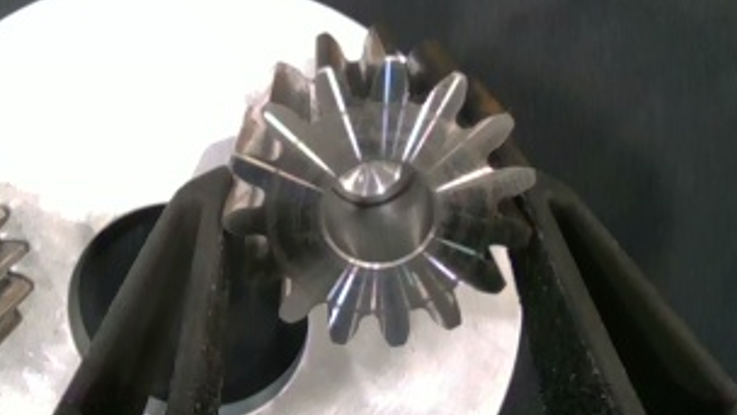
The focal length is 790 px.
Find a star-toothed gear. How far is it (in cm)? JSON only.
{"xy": [372, 192], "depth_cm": 10.6}
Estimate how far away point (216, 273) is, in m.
0.100
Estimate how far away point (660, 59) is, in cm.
14.9
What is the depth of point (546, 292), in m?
0.101
